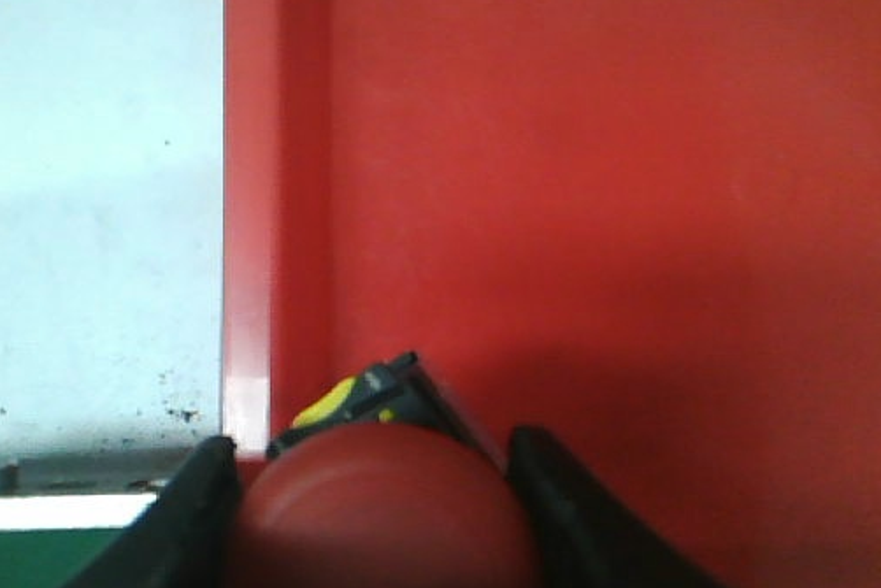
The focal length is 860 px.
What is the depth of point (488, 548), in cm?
8.9
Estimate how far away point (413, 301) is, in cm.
22.7
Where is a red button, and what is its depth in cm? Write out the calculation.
Location: (385, 574)
Edges: (230, 564), (536, 564)
Apparent size = 536 - 230 = 306 px
True size ~ 3.2 cm
Depth = focal length * true size / apparent size = 860 * 3.2 / 306 = 9.0 cm
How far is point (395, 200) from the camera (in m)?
0.231
